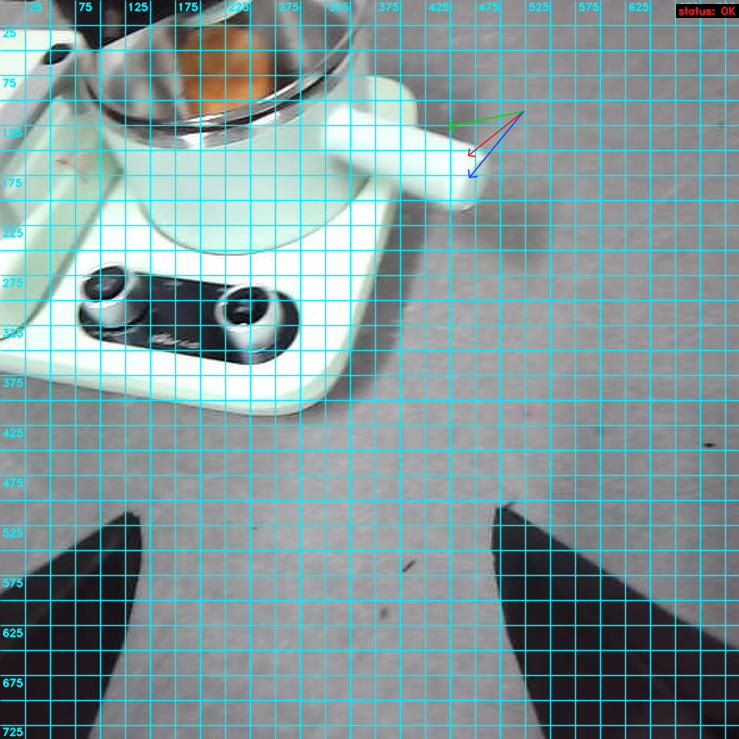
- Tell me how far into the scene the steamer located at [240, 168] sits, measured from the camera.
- 356 millimetres
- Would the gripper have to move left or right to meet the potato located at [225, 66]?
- left
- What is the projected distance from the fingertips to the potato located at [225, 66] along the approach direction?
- 300 millimetres
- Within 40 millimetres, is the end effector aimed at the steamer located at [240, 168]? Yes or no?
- no
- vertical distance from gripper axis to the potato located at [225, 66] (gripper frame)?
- up by 87 millimetres
